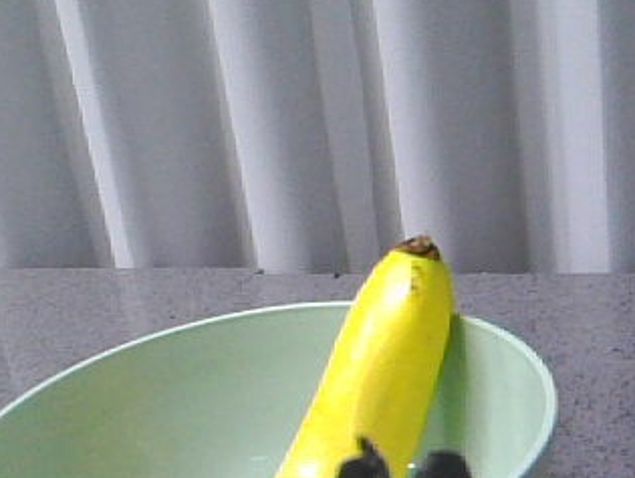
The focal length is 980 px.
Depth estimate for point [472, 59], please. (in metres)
Depth: 0.705 m.
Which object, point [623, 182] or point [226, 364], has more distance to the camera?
Point [623, 182] is further away.
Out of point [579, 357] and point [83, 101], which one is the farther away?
Point [83, 101] is the more distant one.
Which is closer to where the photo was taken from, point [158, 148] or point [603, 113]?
Point [603, 113], it seems.
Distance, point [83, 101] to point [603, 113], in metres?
It's about 0.424 m.
